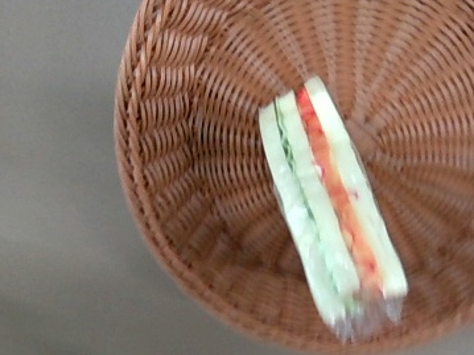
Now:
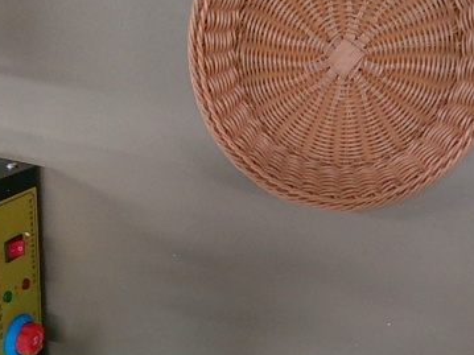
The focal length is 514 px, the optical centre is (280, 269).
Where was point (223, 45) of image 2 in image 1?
[170, 115]
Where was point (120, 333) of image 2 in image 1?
out of view
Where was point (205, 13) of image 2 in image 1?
[142, 73]
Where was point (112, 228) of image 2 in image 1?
[9, 339]
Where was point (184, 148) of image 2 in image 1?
[110, 244]
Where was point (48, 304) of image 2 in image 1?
out of view
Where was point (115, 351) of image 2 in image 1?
out of view
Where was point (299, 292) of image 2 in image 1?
out of view
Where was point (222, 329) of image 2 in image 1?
out of view
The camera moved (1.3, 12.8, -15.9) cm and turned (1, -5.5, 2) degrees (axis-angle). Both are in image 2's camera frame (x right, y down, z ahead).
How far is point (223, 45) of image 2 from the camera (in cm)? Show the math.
Match in image 1: (170, 115)
Lens distortion: small
Without the rotation = (170, 115) rotated by (-1, 5.5, -2) degrees = (216, 130)
Disparity in y = 130 - 45 = 85 px
Pixels from centre = 130 - 269 = -139 px
Depth = (focal length * move down - pixels from centre * move ahead) / disparity = (514 * 12.8 - (-139) * (-15.9)) / 85 = (6579.2 - 2210.1) / 85 = 4369.1 / 85 = 51.4 cm
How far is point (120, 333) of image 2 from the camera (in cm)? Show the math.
Match in image 1: out of view, so can't triangulate
Estimated depth: about 69.4 cm
